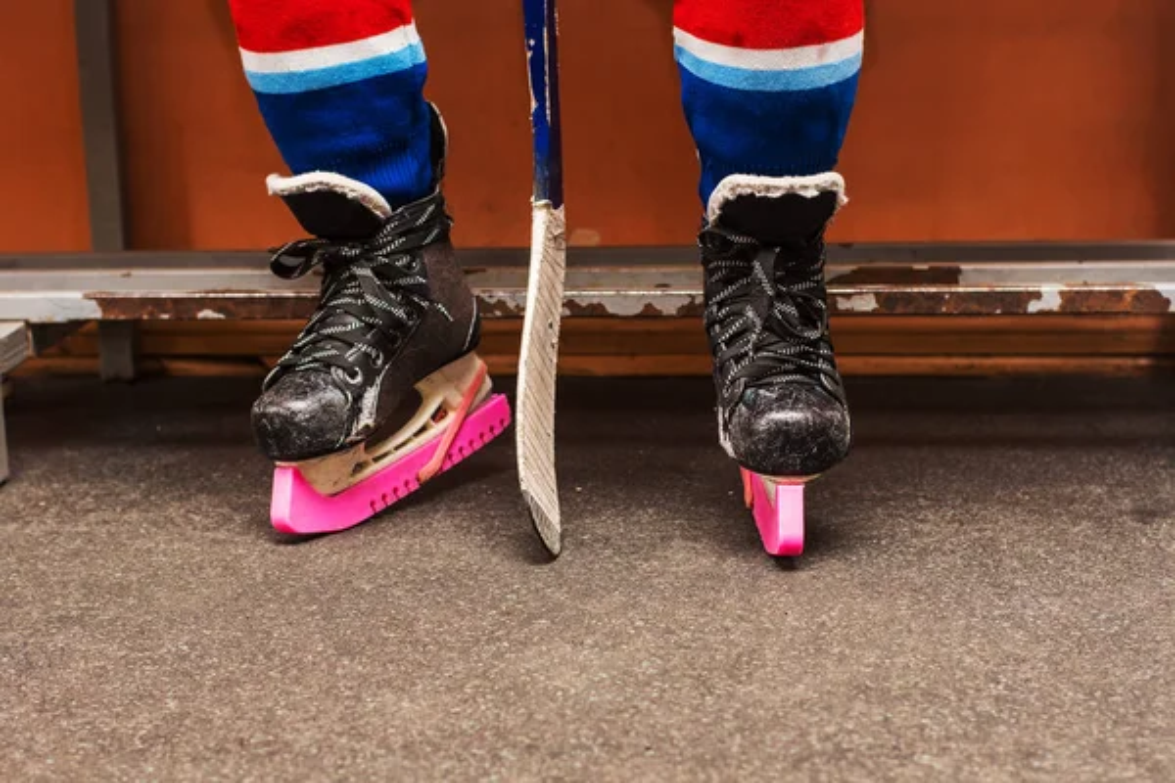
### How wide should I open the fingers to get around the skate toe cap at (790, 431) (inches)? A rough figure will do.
3 inches.

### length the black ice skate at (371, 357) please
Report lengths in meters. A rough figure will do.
0.30 meters.

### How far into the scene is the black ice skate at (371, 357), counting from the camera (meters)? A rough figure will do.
1.26 meters.

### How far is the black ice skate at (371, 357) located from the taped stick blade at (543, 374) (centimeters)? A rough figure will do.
13 centimeters.

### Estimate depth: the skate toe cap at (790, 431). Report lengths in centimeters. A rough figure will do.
116 centimeters.

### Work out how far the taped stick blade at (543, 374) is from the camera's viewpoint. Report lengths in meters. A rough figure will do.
1.23 meters.

